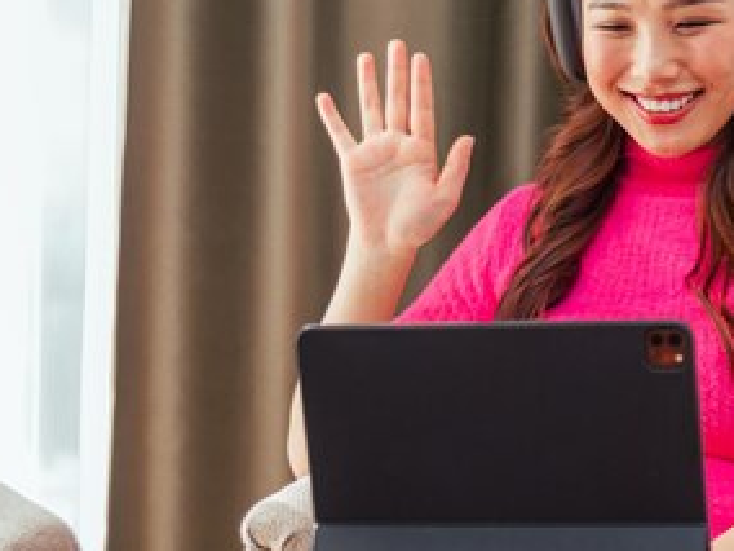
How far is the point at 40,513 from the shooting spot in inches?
71.2

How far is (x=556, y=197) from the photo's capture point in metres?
2.10

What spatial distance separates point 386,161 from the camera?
204cm

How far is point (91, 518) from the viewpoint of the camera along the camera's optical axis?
8.46 feet

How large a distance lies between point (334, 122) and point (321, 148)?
1.59 feet

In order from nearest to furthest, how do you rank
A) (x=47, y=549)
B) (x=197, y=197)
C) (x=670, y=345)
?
(x=670, y=345) → (x=47, y=549) → (x=197, y=197)

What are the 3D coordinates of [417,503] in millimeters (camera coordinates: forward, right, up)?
(1529, 39, -174)

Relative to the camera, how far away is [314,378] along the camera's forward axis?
1527mm

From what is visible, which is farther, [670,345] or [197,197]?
[197,197]

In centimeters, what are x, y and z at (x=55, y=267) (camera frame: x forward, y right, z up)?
(253, -39, 1)

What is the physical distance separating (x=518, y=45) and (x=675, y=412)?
1.23 meters

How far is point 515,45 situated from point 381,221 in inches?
25.7

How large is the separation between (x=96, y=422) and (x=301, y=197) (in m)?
0.39

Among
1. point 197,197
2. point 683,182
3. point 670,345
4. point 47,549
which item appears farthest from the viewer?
point 197,197

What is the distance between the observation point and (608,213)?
82.6 inches

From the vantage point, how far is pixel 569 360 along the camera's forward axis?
1.47 meters

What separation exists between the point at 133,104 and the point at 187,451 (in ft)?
1.44

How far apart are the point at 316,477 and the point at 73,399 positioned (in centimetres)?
107

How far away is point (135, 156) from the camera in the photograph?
98.3 inches

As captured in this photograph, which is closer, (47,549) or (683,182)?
(47,549)

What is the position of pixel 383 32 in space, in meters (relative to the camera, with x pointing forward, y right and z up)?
(2.56, 0.02, 0.31)

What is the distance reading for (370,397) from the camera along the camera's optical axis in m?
1.52

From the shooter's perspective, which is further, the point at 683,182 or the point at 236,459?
the point at 236,459
